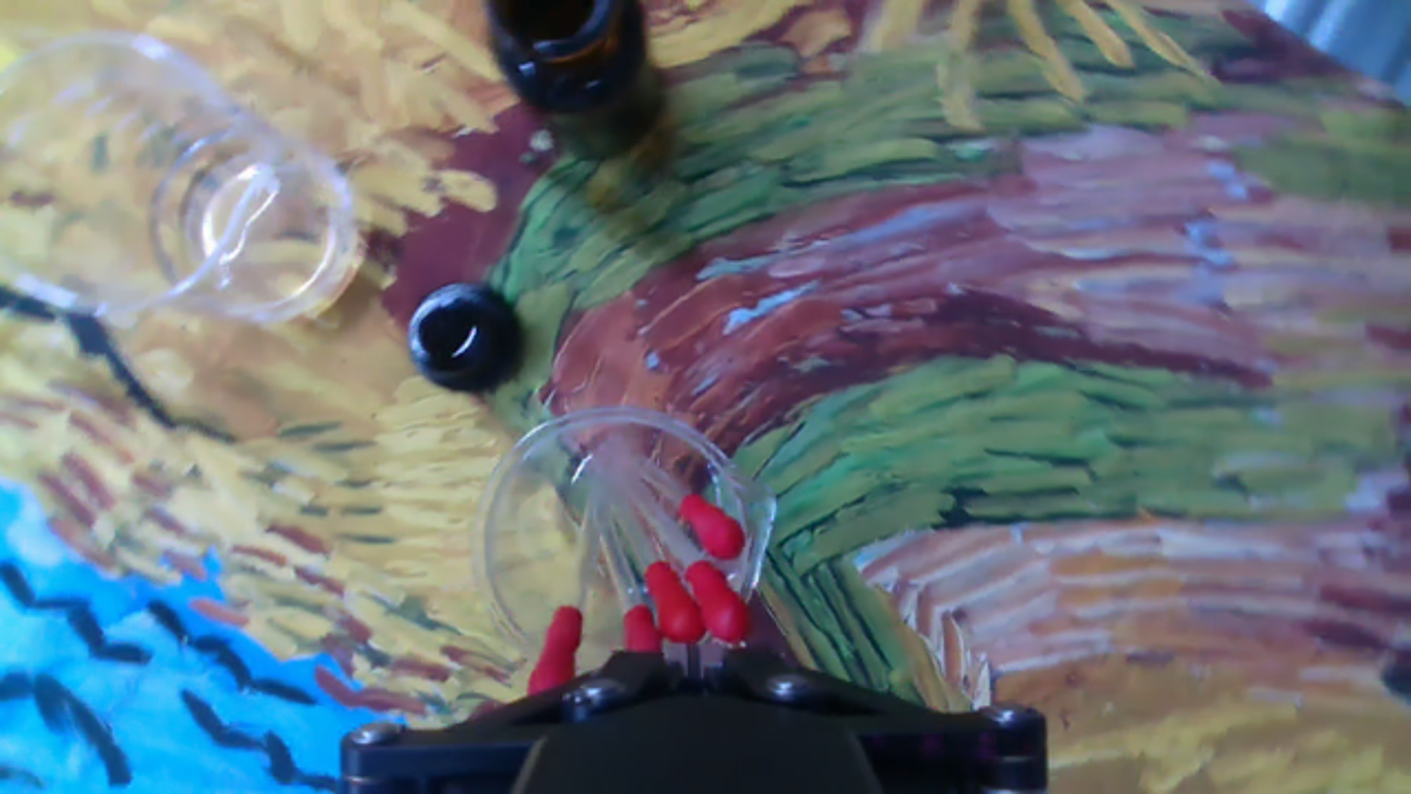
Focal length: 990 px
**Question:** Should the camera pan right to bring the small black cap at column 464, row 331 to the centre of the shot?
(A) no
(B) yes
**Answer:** (A)

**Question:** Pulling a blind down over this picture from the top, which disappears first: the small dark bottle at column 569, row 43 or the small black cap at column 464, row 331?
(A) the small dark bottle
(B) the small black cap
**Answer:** (A)

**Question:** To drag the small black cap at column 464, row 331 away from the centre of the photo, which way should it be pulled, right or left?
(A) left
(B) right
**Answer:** (A)

